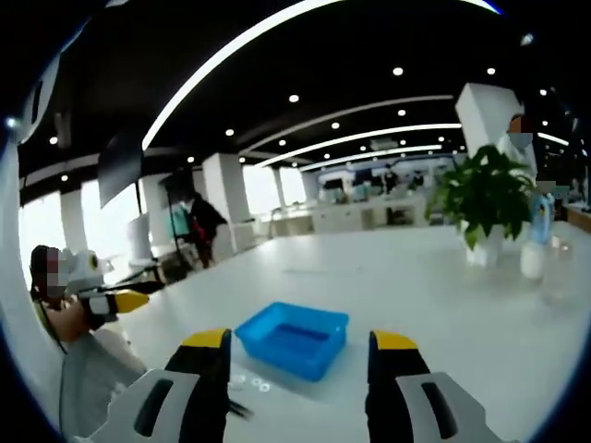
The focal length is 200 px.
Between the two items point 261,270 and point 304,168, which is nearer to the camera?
point 261,270

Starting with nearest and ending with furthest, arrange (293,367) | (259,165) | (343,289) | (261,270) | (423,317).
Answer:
(293,367) < (423,317) < (343,289) < (261,270) < (259,165)

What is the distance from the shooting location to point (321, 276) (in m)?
0.616

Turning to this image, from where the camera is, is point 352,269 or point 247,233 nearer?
point 352,269

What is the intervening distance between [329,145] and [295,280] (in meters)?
4.962

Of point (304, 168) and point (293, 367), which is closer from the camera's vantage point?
point (293, 367)

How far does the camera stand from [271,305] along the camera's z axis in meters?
0.383

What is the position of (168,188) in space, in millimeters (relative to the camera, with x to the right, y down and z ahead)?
(-1340, -502, 1665)

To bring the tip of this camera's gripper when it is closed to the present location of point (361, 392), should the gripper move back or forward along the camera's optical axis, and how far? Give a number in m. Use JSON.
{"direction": "forward", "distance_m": 0.064}

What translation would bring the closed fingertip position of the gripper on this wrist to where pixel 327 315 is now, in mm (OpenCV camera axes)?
(47, 75, 194)

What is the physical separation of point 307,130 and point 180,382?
187.64 inches

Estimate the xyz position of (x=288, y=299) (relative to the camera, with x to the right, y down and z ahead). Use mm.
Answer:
(-25, 167, 505)

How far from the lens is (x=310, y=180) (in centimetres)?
520.3

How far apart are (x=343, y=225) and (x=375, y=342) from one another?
282.1 centimetres

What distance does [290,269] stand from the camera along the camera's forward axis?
74.1cm

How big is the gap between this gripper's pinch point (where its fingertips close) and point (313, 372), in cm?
15.6

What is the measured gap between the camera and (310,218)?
10.921ft

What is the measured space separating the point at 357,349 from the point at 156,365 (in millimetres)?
393

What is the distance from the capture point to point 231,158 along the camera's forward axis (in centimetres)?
409.5

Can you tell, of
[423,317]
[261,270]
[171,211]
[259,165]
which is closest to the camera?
[423,317]

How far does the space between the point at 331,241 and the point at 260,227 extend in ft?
8.436

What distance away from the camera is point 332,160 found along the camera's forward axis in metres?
5.029

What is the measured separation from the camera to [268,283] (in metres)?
0.633

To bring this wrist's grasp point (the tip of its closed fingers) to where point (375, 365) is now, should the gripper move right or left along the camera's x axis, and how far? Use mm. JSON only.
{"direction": "right", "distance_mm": 30}

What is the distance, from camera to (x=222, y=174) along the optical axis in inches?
153.69

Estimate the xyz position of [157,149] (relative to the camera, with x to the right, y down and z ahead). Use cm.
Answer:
(-272.0, -171.0, 278.6)

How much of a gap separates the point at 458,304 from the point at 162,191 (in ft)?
7.805
